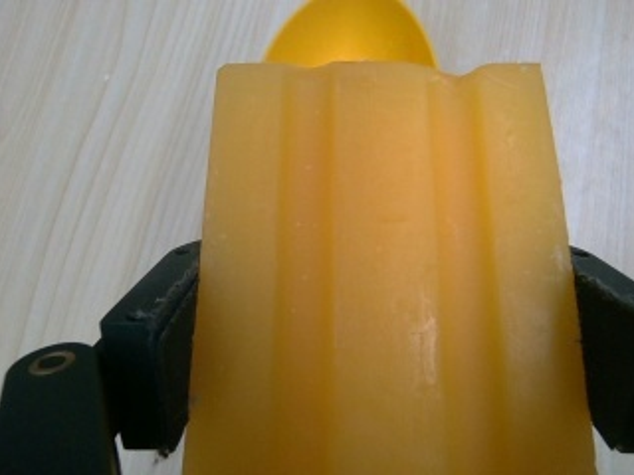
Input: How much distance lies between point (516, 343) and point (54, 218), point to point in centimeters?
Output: 24.7 centimeters
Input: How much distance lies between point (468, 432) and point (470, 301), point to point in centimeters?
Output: 2.2 centimeters
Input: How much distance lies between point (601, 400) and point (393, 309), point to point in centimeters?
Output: 3.9 centimeters
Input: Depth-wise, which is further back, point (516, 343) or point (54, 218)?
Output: point (54, 218)
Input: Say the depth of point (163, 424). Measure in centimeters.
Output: 6.9 centimeters
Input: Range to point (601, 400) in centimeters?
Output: 7.0 centimeters
